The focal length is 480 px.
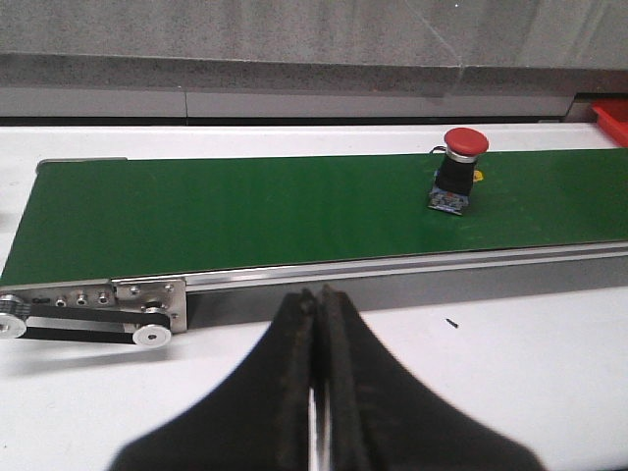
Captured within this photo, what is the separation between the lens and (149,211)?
41.6 centimetres

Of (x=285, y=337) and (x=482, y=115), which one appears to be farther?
(x=482, y=115)

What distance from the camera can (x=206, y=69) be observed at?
0.60 metres

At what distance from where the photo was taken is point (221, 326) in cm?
41.7

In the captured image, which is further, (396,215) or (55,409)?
(396,215)

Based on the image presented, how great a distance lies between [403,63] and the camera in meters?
0.64

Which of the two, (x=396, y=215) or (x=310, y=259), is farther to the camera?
(x=396, y=215)

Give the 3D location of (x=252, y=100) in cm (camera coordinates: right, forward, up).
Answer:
(-8.3, 64.5, 15.2)

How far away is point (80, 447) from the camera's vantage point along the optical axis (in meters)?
0.33

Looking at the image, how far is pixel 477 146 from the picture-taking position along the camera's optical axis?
0.43 metres

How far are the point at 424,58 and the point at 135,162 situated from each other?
41.2 centimetres

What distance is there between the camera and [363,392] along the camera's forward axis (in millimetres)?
74

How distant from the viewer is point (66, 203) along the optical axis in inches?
16.20

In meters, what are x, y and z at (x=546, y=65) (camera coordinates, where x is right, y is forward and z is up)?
(0.331, 0.695, 0.213)

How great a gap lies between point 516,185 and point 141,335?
1.258 feet

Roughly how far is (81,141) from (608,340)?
0.61 meters

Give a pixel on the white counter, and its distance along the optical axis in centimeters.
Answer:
[530,384], 40.7 centimeters

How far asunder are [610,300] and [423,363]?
0.23 meters
